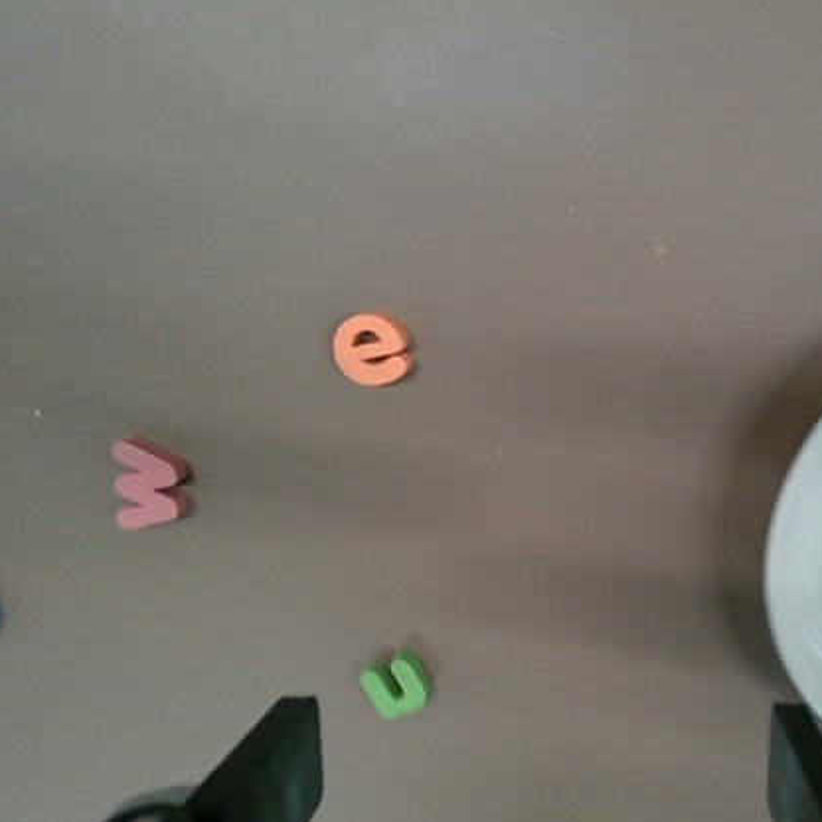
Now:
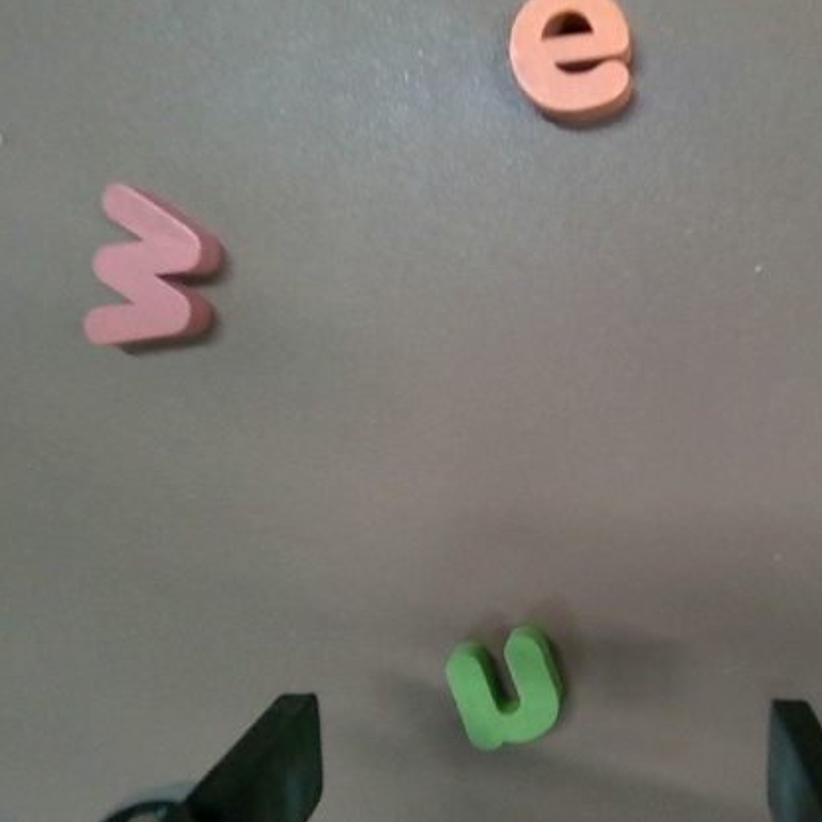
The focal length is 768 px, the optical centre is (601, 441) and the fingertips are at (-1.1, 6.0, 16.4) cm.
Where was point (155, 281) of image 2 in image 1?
[153, 493]
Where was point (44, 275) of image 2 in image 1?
[84, 494]
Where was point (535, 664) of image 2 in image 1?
[411, 670]
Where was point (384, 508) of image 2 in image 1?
[308, 597]
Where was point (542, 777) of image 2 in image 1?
[424, 731]
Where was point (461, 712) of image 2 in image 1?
[372, 701]
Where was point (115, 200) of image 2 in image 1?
[119, 451]
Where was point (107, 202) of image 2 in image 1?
[115, 452]
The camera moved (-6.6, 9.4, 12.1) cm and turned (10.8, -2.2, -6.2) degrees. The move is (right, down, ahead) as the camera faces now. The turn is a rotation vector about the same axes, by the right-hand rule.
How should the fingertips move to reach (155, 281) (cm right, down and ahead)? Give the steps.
Match in image 1: (153, 493)
Lens distortion: small
Corrected for the turn = (153, 493) rotated by (-10.8, 2.2, 6.2) degrees = (170, 591)
Shift in y = 591 - 281 = 310 px
Pixels from centre = 591 - 441 = 150 px
Depth = (focal length · move down - pixels from centre · move ahead) / shift = (768 · 9.4 - 150 · 12.1) / 310 = (7219.2 - 1815) / 310 = 5404.2 / 310 = 17.4 cm
Right of the camera = (x - centre x) · depth / focal length = (155 - 601) · 17.4 / 768 = -10.1 cm
Down from the camera = (y - centre y) · depth / focal length = (281 - 441) · 17.4 / 768 = -3.6 cm
From the fingertips = (right, down, depth) - fingertips = (-10.1, -3.6, 17.4) - (-1.1, 6.0, 16.4) = (-9.0, -9.6, 1.0) cm
Between the fingers? no
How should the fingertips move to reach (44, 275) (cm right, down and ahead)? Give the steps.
Match in image 1: (84, 494)
Lens distortion: small
Corrected for the turn = (84, 494) rotated by (-10.8, 2.2, 6.2) degrees = (104, 584)
Shift in y = 584 - 275 = 309 px
Pixels from centre = 584 - 441 = 143 px
Depth = (focal length · move down - pixels from centre · move ahead) / shift = (768 · 9.4 - 143 · 12.1) / 309 = (7219.2 - 1730.3) / 309 = 5488.9 / 309 = 17.8 cm
Right of the camera ≈ -13.1 cm
Down from the camera ≈ -3.9 cm
From the fingertips = (right, down, depth) - fingertips = (-13.1, -3.9, 17.8) - (-1.1, 6.0, 16.4) = (-12.0, -9.9, 1.4) cm
Between the fingers? no
